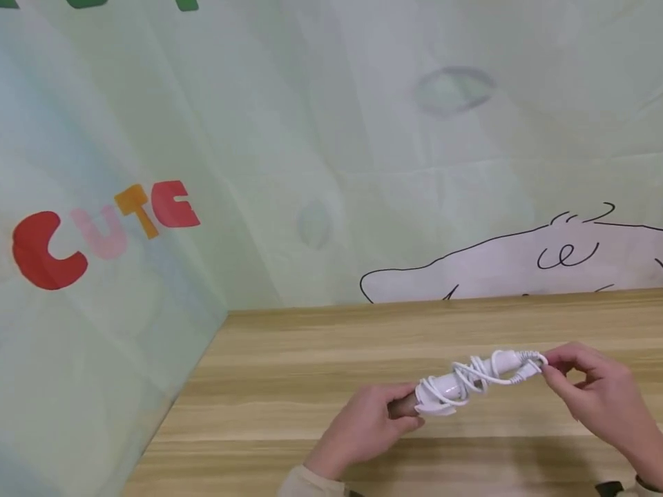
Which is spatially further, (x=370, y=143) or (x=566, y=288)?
(x=566, y=288)

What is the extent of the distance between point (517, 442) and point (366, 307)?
379 millimetres

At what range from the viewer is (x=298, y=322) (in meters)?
0.73

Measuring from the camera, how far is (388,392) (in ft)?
1.31

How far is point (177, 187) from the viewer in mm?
624

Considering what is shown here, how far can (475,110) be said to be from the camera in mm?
468

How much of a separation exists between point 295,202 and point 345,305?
0.917 feet

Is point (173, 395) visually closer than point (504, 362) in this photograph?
No

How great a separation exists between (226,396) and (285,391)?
0.10m

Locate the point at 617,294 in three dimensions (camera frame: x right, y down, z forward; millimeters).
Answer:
(567, 102, 595)

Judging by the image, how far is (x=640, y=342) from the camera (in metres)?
0.48

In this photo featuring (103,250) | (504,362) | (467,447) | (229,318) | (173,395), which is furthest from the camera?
(229,318)

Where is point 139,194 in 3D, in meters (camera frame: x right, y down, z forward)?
(-0.305, -0.096, 0.599)

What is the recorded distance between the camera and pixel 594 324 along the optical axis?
547 mm

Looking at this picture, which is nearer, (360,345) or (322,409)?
(322,409)

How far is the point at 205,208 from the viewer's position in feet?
2.13

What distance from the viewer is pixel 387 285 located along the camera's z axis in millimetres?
698

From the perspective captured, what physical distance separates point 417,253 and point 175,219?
1.451 feet

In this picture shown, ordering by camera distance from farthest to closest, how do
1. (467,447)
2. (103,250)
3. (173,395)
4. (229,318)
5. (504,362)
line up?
(229,318), (173,395), (103,250), (467,447), (504,362)

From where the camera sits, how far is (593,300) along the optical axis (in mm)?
599

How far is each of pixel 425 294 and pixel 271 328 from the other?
329 millimetres

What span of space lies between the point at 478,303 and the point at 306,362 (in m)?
0.37

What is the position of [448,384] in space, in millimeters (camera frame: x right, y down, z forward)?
(139, 180, 387)
